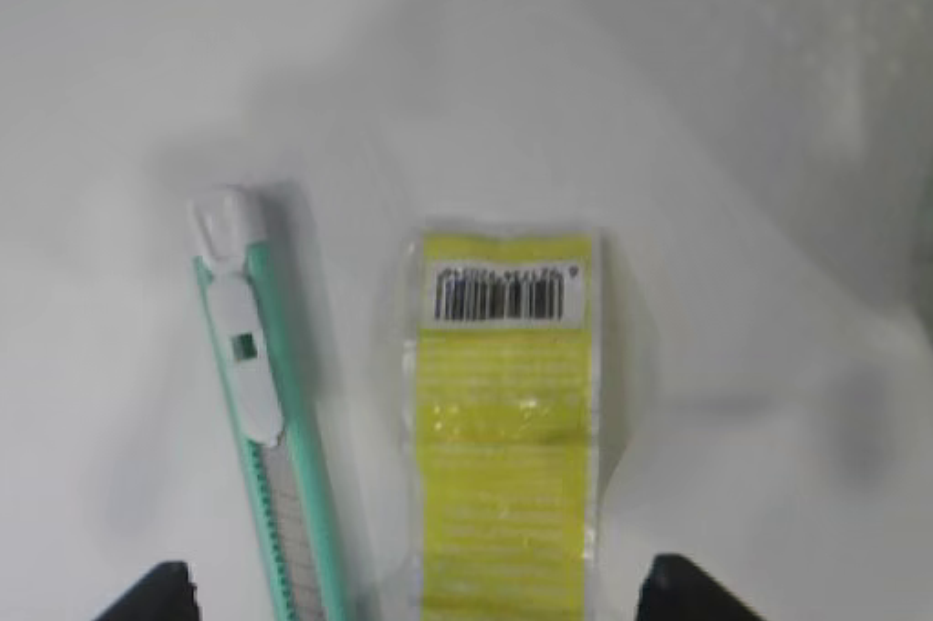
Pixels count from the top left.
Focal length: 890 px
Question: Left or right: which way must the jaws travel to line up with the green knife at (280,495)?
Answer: From what I can see, left.

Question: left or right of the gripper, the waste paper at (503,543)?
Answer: right

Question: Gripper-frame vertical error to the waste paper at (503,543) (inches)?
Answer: It's 1.2 in down.

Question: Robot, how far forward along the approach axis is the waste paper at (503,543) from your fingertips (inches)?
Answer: That'd be 2.1 in.

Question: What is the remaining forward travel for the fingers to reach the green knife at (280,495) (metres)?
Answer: 0.061 m ahead.

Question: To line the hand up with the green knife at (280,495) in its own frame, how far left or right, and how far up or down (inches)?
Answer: Go 1.0 in left and 0.9 in down.

